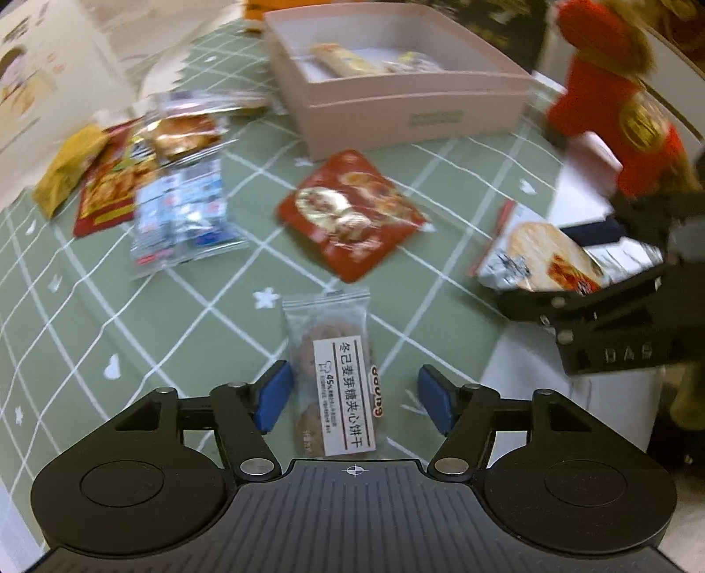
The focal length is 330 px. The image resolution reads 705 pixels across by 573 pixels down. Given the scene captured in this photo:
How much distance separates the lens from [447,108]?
0.218 meters

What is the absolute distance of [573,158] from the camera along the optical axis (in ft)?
0.862

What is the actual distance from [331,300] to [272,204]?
0.080 meters

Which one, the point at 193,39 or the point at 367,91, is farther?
the point at 193,39

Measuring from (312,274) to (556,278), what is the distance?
0.146 m

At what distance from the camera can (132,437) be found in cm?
6.1

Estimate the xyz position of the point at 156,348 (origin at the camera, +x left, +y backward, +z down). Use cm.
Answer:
(11.2, -16.2, 3.3)

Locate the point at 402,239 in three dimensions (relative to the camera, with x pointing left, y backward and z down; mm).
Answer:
(-29, -191, -31)

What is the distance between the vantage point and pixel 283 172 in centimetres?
22.2

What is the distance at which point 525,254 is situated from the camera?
0.178m

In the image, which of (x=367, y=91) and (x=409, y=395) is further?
(x=367, y=91)

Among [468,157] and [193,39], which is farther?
[193,39]

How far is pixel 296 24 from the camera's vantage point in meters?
0.266

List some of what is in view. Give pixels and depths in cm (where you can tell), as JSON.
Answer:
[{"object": "clear-wrapped biscuit", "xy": [333, 375]}, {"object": "red pastry pouch", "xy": [353, 216], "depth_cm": 19.0}, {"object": "green checked tabletop", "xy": [212, 318], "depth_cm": 17.3}]

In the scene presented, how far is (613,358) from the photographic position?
9.4 centimetres

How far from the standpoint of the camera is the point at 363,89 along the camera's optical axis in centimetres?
18.5

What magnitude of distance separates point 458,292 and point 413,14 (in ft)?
1.141

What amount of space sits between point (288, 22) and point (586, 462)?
0.406 m
